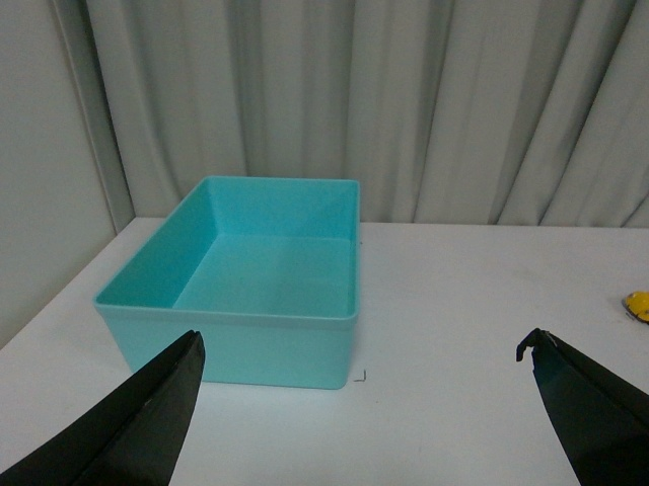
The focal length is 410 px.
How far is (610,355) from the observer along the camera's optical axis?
0.452 meters

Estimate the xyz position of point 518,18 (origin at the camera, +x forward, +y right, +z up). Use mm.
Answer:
(508, 247, 292)

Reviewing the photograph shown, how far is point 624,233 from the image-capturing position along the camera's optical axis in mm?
699

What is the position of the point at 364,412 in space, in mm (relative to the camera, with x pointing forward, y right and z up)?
(381, 38, -155)

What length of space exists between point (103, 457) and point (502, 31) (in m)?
0.611

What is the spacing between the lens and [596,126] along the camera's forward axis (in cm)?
56.4

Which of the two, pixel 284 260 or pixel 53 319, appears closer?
pixel 53 319

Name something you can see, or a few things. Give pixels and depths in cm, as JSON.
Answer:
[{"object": "teal box", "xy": [255, 274], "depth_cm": 57.4}, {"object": "yellow beetle toy", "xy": [638, 305], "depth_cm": 50.4}]

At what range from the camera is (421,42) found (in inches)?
20.69

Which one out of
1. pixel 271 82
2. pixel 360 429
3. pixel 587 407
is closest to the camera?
pixel 587 407

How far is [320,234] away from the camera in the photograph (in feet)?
2.069

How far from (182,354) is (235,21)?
0.550 meters

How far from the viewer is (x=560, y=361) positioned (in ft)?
0.292

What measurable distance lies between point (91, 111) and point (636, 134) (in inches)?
30.46

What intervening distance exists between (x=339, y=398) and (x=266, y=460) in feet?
0.294

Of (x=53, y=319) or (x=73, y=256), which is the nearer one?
(x=53, y=319)

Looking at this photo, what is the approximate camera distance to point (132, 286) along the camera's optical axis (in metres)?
0.403

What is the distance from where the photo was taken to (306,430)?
36.4 cm
